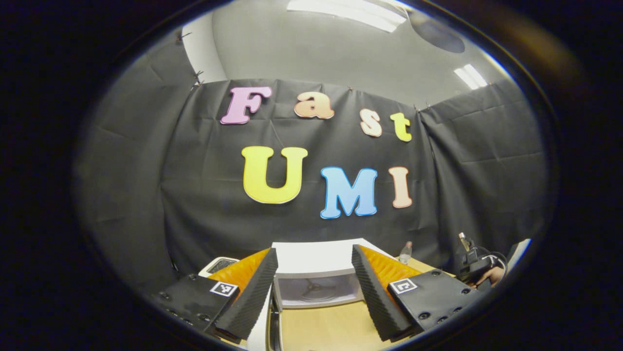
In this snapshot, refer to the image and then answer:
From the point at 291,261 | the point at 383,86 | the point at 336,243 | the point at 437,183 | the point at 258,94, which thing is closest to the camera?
the point at 291,261

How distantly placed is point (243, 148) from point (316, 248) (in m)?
0.663

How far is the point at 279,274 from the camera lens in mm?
357

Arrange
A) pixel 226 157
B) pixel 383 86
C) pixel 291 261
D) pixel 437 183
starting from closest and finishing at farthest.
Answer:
pixel 291 261 → pixel 226 157 → pixel 437 183 → pixel 383 86

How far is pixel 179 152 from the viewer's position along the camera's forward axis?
2.065 ft

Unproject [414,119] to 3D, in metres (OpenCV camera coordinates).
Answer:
(0.924, -0.604, 1.080)

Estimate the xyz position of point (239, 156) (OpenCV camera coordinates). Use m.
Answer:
(-0.383, -0.133, 0.754)

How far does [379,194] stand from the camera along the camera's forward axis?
89.8cm

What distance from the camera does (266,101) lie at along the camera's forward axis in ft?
2.763

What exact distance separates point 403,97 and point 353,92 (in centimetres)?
174.4

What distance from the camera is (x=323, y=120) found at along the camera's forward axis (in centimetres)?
89.7

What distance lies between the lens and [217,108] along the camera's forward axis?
746 millimetres

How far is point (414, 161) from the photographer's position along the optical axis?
1010 mm

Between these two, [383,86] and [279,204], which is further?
[383,86]

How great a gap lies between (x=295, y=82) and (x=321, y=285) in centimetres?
136.8

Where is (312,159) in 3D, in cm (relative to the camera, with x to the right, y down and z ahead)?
(0.1, -12.4, 85.2)

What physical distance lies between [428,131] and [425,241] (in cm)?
105.5

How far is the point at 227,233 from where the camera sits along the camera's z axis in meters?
0.661

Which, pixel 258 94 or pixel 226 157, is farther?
pixel 258 94

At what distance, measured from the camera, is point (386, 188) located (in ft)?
3.008

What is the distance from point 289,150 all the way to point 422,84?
2.609 metres

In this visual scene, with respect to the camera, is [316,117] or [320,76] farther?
[320,76]

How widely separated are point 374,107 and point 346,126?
35.8 cm
